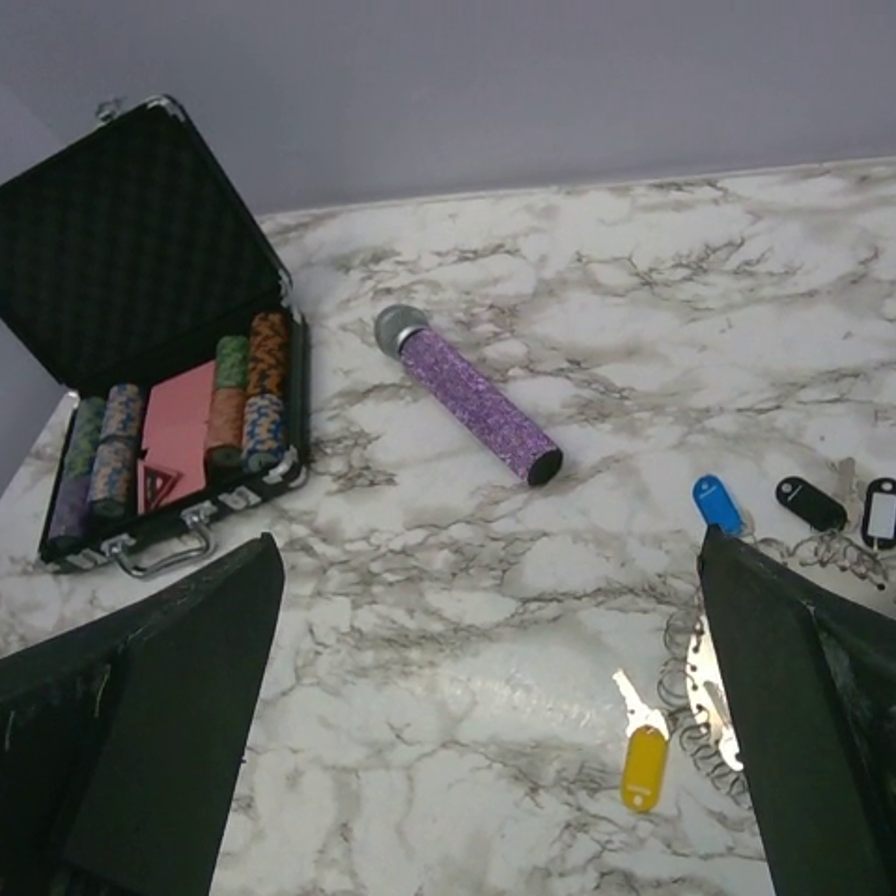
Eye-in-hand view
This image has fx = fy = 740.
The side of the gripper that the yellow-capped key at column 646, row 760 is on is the right.
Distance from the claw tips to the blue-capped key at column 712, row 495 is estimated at 0.37 metres.
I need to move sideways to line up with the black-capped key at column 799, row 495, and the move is 0.19 metres to the right.
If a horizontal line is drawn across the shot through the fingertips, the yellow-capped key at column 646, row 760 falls below it.
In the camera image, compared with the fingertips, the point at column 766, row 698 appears lower.
